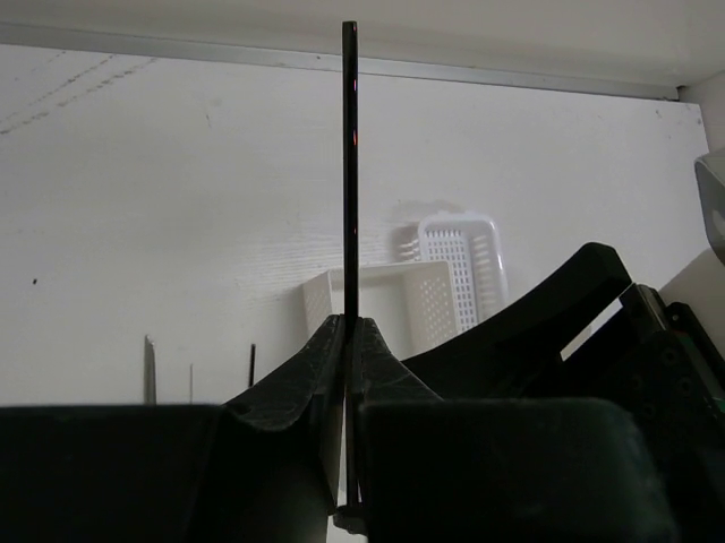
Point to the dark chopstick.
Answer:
[349,170]

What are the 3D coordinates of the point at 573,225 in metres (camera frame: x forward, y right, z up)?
(0.610, 0.288, 0.072)

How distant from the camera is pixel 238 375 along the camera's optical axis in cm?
43.5

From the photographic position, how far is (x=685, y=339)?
136 mm

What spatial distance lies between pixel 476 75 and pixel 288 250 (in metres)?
0.360

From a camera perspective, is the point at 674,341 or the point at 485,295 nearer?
the point at 674,341

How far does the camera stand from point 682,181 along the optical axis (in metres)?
0.704

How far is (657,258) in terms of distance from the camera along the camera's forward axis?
0.661m

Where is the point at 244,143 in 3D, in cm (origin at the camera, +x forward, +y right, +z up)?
(46.6, -12.8, 14.2)

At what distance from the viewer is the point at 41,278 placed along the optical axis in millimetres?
388

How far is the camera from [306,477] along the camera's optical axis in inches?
2.45

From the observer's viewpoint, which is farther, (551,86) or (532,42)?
(551,86)

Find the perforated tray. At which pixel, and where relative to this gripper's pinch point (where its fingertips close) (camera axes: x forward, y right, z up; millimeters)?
[467, 255], offset (390, 129, 44)

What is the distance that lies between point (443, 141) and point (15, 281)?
0.471 m

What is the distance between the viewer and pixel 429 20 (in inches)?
20.04

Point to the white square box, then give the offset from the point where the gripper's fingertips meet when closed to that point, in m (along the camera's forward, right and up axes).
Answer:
(380,295), offset (0.345, 0.022, -0.004)

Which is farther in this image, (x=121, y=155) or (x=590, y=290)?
(x=121, y=155)

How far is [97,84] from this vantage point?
42.4 centimetres

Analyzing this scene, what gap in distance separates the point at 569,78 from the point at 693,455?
67.5 cm

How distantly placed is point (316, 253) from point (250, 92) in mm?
189
